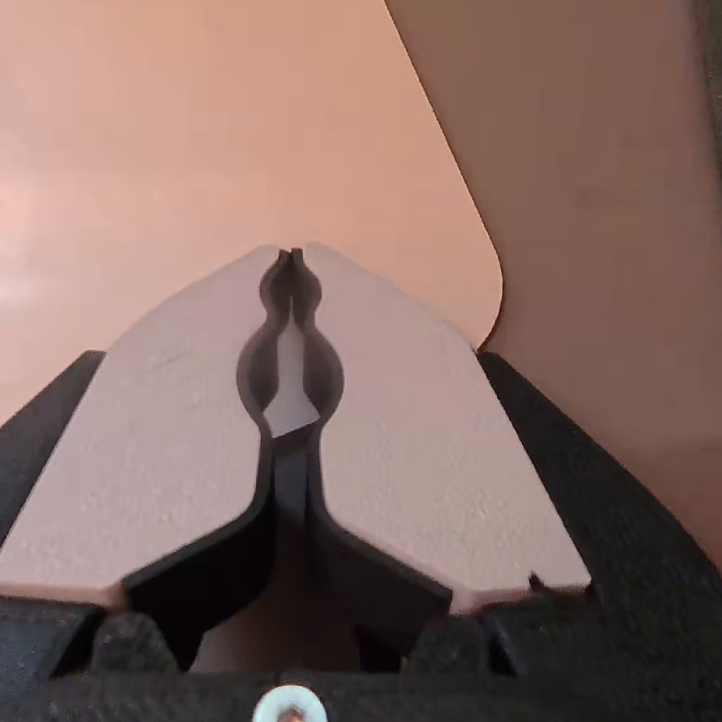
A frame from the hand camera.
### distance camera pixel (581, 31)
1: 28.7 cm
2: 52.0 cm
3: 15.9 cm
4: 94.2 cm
3: 15.9 cm

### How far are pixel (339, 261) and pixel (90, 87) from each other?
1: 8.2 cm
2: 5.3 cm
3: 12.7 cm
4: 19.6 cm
1: 8.2 cm

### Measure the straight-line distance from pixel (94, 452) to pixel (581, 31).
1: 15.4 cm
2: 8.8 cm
1: 15.4 cm

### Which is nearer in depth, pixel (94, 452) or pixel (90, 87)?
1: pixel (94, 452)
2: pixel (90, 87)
1: pixel (94, 452)

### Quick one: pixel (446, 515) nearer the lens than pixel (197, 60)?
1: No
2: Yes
2: Yes

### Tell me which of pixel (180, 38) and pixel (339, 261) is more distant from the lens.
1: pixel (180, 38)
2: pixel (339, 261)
1: pixel (180, 38)

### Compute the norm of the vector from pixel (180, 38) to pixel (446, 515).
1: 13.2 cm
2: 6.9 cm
1: 13.2 cm

